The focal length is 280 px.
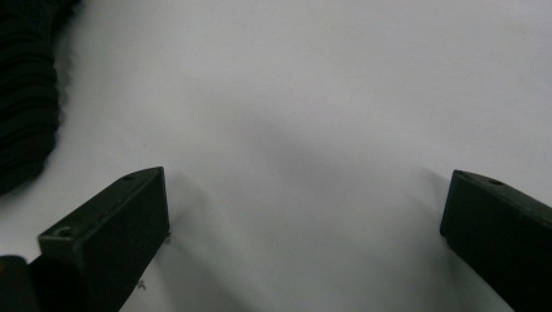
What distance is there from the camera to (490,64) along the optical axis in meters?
0.136

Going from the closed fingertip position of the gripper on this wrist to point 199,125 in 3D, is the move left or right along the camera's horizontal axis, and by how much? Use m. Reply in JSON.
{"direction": "left", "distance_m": 0.042}

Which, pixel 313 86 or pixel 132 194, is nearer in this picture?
pixel 132 194

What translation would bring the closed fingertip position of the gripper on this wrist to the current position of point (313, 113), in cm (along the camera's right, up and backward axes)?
(0.8, 2.8, -1.6)

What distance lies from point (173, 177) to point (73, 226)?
6.0cm

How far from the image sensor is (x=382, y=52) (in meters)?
0.143

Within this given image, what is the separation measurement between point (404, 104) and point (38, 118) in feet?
0.529

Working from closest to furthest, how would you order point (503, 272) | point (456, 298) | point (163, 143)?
point (503, 272)
point (456, 298)
point (163, 143)

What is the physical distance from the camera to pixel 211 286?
10.1cm

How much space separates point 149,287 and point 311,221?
0.063 meters

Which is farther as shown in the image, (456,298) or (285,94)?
(285,94)

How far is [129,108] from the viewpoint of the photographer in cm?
13.1

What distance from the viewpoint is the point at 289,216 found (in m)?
0.110

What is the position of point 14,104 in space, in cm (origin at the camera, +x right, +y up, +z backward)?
(-10.5, 2.1, -11.3)

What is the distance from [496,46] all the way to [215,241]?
16.4cm

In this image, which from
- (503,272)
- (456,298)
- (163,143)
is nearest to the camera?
(503,272)

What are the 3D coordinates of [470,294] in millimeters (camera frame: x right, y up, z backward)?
(60, -42, -86)

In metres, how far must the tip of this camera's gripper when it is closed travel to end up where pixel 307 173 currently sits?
0.007

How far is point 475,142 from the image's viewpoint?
4.73 inches

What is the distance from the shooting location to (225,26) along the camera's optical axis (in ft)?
0.497

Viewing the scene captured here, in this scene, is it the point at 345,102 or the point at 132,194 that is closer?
the point at 132,194

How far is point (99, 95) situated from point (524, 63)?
0.206m

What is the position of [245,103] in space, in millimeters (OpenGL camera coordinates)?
(-13, 25, -130)

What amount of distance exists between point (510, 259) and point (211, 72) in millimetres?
131

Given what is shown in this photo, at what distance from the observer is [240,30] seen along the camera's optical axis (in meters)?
0.150

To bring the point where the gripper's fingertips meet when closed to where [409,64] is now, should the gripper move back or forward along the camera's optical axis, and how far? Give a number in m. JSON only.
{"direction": "forward", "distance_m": 0.028}

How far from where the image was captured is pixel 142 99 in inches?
5.23
